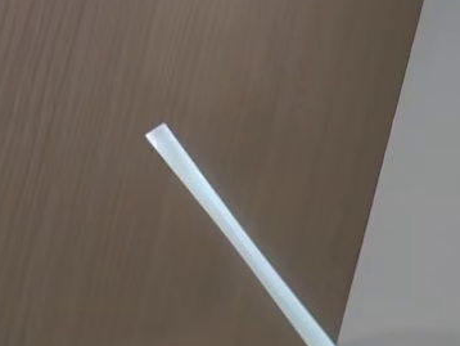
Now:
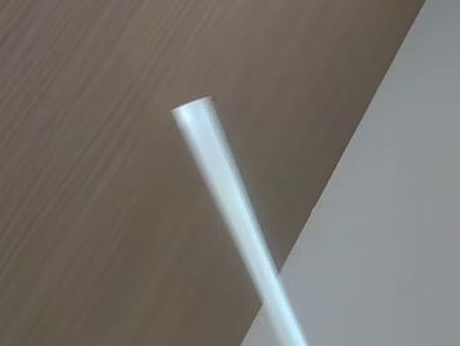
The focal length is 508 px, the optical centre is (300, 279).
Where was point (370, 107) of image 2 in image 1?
[420, 18]
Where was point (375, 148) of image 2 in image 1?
[435, 59]
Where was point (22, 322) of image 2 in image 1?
[143, 315]
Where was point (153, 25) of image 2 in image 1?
[167, 39]
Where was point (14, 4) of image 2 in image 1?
[52, 75]
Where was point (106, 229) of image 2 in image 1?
[186, 223]
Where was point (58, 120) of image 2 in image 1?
[116, 150]
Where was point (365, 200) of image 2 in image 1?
[436, 116]
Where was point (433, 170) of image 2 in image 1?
out of view
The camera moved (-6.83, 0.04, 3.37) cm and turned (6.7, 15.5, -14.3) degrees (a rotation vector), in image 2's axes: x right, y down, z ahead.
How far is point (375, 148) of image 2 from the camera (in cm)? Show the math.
Match in image 1: (435, 59)
Lens distortion: small
Corrected for the turn = (435, 59) rotated by (-6.7, -15.5, 14.3) degrees = (332, 154)
Disparity in x = 332 − 375 = -43 px
Pixels from centre = 332 − 300 = 32 px
Depth = (focal length × move right − pixels from centre × move ahead) ÷ disparity = (508 × (-6.83) − 32 × 3.37) ÷ (-43) = (-3469.64 − 107.84) ÷ (-43) = -3577.48 ÷ (-43) = 83.2 cm
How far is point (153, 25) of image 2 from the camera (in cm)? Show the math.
Match in image 1: (167, 39)
Lens distortion: small
Corrected for the turn = (167, 39) rotated by (-6.7, -15.5, 14.3) degrees = (81, 46)
Disparity in x = 81 − 153 = -72 px
Pixels from centre = 81 − 300 = -219 px
Depth = (focal length × move right − pixels from centre × move ahead) ÷ disparity = (508 × (-6.83) − (-219) × 3.37) ÷ (-72) = (-3469.64 − (-738.03)) ÷ (-72) = -2731.61 ÷ (-72) = 37.9 cm
